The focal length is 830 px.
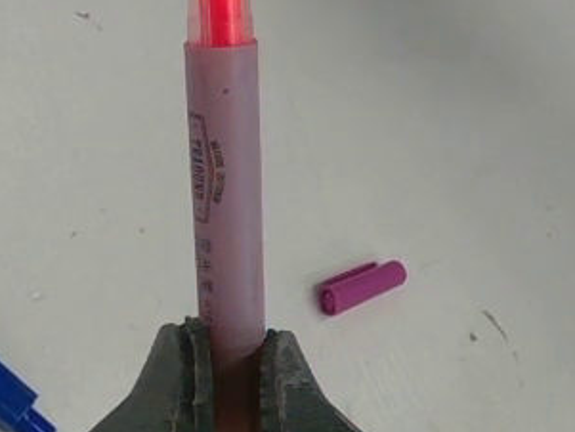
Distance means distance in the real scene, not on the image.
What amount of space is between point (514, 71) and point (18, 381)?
1.058 feet

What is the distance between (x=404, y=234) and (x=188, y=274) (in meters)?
0.107

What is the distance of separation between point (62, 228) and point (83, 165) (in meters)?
0.027

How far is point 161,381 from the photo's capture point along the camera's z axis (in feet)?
0.373

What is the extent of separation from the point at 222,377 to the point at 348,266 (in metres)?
0.223

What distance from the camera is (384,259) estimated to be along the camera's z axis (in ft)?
1.150

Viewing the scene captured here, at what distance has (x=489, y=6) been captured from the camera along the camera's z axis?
0.473 meters

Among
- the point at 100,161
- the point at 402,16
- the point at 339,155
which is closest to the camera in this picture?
the point at 100,161

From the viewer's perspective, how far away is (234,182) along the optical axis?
0.125 metres

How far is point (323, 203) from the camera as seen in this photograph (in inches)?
13.65

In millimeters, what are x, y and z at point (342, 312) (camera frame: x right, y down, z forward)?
(21, 38, 327)

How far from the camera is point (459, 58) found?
438 mm

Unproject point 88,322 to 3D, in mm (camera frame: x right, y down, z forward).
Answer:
(-66, 35, 272)

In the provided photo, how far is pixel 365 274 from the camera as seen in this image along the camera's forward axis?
0.331m

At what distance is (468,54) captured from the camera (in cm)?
44.4

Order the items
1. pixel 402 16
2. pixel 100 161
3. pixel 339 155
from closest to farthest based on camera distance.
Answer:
1. pixel 100 161
2. pixel 339 155
3. pixel 402 16

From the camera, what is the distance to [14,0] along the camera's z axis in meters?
0.314

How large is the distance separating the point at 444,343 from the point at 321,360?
2.46 inches

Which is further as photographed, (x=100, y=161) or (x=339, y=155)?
(x=339, y=155)

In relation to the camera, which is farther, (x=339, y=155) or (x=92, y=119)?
(x=339, y=155)

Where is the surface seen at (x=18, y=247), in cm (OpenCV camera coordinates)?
(-9.0, 1.1, 27.1)
